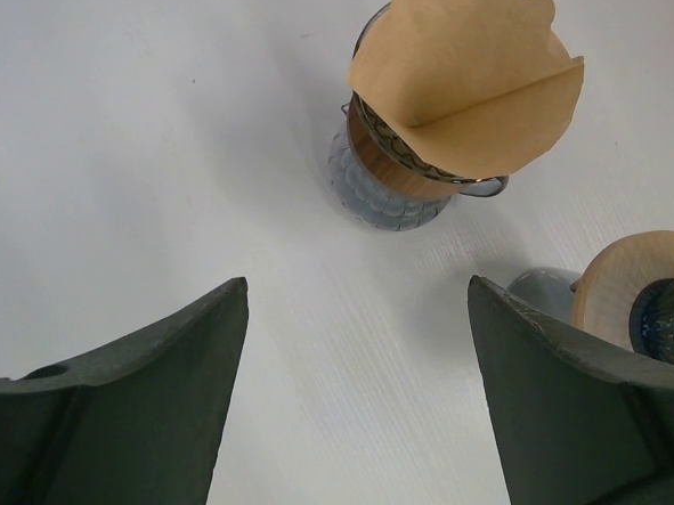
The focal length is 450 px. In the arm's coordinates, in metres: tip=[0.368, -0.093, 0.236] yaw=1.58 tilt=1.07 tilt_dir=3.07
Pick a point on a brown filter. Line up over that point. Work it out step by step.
Brown filter: pixel (464, 66)
Spot straight below the gripper: (321, 304)
Gap right in the image ≈ 0.070 m
Gap up in the image ≈ 0.128 m
Image right, in the arm's axes = (cos(yaw), sin(yaw)) = (cos(1.58), sin(1.58)) = (-0.009, 1.000)
Image up, in the arm's axes = (-sin(yaw), cos(yaw)) = (-1.000, -0.009)
Move = gap right × image right + gap up × image up = 0.070 × (-0.009, 1.000) + 0.128 × (-1.000, -0.009) = (-0.129, 0.069) m
New position = tip + move = (0.368, -0.093) + (-0.129, 0.069) = (0.239, -0.024) m
Distance to move = √((-0.129)² + 0.069²) = 0.146 m
Lined up to begin with (within 0.02 m)? 0.146 ≥ 0.02, so no
